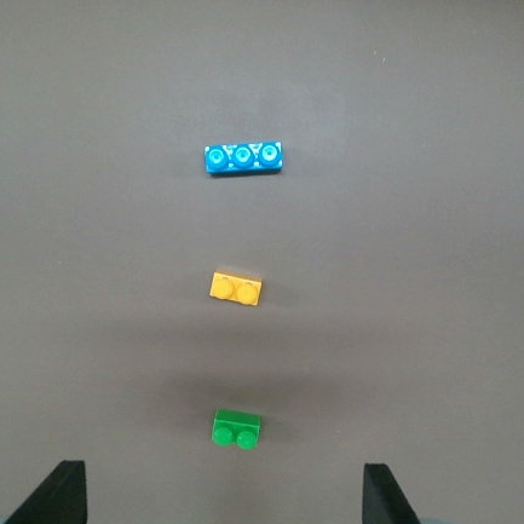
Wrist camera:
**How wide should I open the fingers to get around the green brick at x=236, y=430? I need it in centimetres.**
About 4.4cm.

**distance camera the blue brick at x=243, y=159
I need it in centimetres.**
About 56.7cm.

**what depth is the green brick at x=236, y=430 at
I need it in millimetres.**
About 633mm.

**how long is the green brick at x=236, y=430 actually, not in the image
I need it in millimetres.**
About 62mm.

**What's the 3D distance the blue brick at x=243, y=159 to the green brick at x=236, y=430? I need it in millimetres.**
About 353mm.

